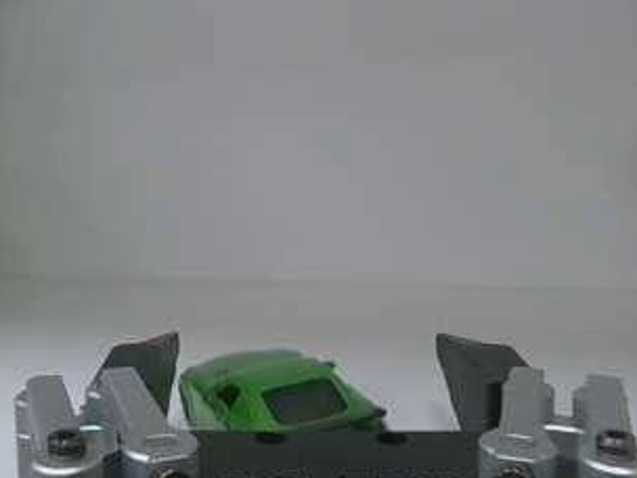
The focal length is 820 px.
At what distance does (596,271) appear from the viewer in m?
0.35

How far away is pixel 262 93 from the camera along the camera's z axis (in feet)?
1.24

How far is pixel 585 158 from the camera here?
0.34 m

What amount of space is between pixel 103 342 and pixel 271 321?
6.6 centimetres

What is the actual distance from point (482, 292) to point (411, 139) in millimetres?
72

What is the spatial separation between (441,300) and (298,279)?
0.252 feet

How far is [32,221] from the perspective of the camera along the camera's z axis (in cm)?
43.7

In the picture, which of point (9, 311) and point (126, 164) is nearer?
point (9, 311)

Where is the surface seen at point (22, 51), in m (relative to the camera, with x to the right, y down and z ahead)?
(-0.156, -0.098, 0.417)

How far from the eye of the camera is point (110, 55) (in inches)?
15.74

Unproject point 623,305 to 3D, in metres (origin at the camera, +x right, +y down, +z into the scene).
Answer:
(0.116, 0.025, 0.322)

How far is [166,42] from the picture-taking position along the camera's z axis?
15.27 inches

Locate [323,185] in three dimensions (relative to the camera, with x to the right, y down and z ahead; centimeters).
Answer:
(0.2, -2.5, 37.7)

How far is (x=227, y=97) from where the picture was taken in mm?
383

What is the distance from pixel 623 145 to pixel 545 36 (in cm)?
5.3

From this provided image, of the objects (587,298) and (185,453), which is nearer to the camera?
(185,453)

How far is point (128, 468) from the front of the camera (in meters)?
0.12

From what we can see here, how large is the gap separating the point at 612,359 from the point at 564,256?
8.5cm

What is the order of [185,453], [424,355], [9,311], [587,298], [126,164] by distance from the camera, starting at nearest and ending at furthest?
[185,453], [424,355], [587,298], [9,311], [126,164]

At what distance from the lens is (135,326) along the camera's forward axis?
33.7 centimetres

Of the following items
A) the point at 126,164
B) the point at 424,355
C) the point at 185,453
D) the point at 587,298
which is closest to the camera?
the point at 185,453

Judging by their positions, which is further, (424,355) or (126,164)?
(126,164)

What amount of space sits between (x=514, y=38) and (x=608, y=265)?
100 millimetres
